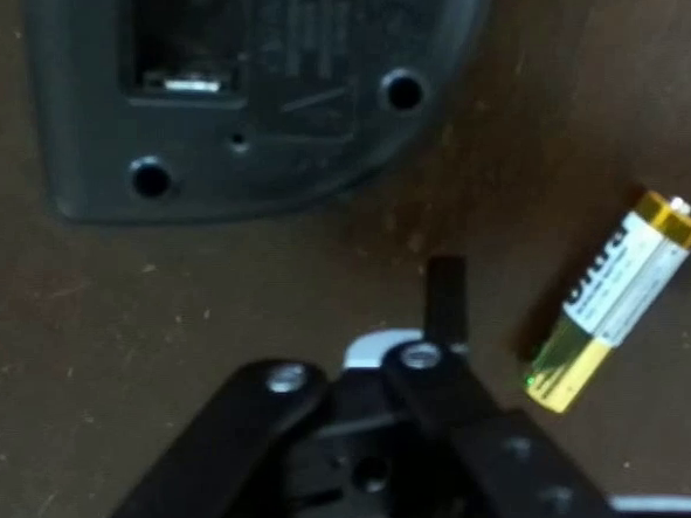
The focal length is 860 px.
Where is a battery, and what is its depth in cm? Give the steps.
Pixel: (647, 251)
Endpoints: (581, 279), (636, 321)
Span in the image = √((636 − 581)² + (321 − 279)²) = 69 px
Actual span ≈ 1.4 cm
Distance from the camera = focal length × actual span ÷ span in the image = 860 × 1.4 ÷ 69 = 17.4 cm
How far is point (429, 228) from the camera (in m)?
0.18
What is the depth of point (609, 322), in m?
0.17
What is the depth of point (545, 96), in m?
0.17
